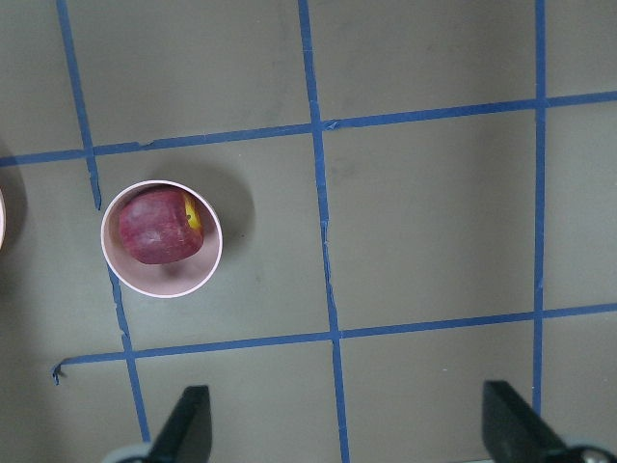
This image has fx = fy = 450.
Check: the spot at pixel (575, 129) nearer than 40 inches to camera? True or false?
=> true
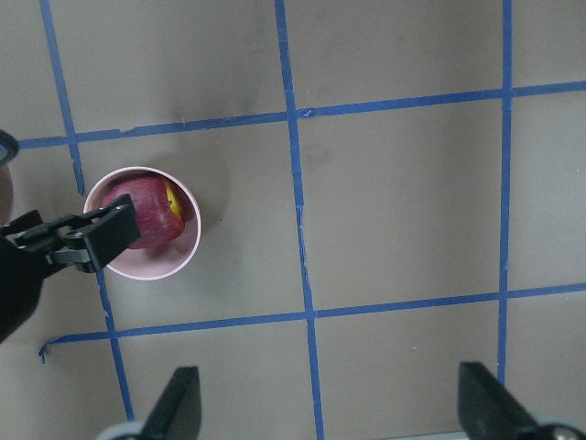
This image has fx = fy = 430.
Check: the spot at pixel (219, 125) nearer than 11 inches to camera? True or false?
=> false
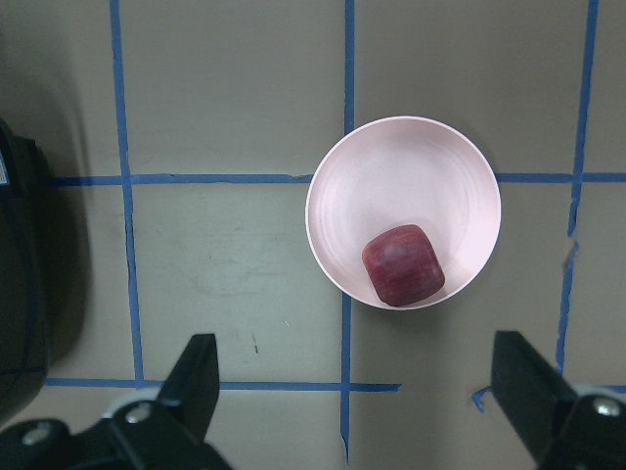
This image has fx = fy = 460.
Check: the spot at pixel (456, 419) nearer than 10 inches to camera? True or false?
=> false
